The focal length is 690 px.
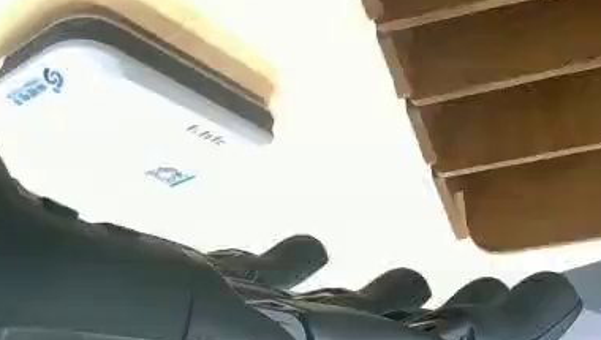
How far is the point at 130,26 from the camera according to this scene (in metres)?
0.337

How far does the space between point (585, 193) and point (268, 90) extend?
0.707 ft

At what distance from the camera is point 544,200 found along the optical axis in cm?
21.2

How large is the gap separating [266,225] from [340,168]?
4.24 inches

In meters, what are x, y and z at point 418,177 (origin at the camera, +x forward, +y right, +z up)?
(0.487, 0.085, -0.006)

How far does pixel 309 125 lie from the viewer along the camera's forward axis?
42.2 cm

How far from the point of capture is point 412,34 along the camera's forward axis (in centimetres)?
18.7

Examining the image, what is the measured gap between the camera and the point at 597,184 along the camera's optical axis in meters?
0.207

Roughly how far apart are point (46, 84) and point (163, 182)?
10.4cm

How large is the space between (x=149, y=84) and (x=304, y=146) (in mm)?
132

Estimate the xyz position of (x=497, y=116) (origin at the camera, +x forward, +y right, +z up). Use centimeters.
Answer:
(19.9, 5.9, 1.6)

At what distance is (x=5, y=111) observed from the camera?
355 mm

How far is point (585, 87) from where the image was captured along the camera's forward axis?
193mm

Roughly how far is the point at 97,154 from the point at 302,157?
0.423 feet

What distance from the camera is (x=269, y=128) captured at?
390 millimetres

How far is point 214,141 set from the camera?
37.8 centimetres

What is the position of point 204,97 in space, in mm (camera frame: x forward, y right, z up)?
(357, -47, 37)
